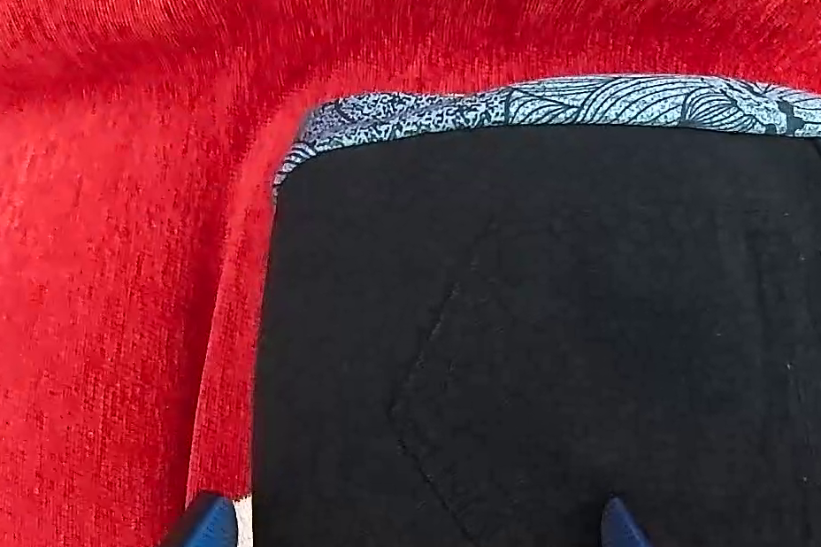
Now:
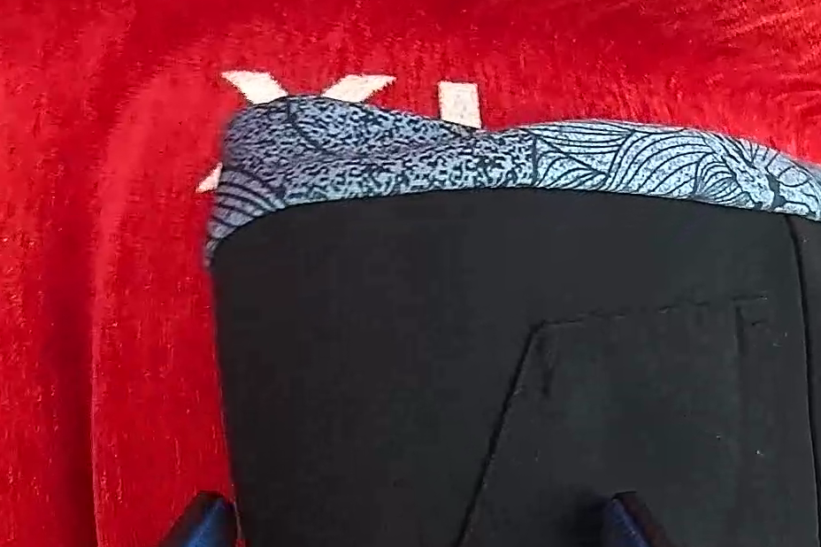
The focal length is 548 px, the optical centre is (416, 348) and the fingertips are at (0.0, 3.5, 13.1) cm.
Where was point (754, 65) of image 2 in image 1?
[812, 42]
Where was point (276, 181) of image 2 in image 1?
[314, 141]
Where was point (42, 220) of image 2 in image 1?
[186, 215]
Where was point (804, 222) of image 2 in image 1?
out of view
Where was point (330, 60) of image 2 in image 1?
[410, 87]
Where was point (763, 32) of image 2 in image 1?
[799, 0]
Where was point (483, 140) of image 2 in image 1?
[467, 96]
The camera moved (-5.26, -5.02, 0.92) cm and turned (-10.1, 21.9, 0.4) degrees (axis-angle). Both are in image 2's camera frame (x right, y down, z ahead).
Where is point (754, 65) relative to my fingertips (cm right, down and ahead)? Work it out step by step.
In image 1: (812, 42)
Lens distortion: too large to triangulate
Depth by eye ≈ 21.1 cm
Right of the camera ≈ 17.1 cm
Down from the camera ≈ -14.3 cm
Offset = (right, down, depth) − fingertips = (17.1, -14.3, 21.1) − (0.0, 3.5, 13.1) = (17.1, -17.8, 8.0) cm
If I closed now, would that point be between the fingertips? no
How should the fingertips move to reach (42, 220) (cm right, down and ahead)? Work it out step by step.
In image 1: (186, 215)
Lens distortion: too large to triangulate
Depth by eye ≈ 14.8 cm
Right of the camera ≈ -12.5 cm
Down from the camera ≈ -4.3 cm
Offset = (right, down, depth) − fingertips = (-12.5, -4.3, 14.8) − (0.0, 3.5, 13.1) = (-12.5, -7.8, 1.7) cm
If I closed now, would that point be between the fingertips? no
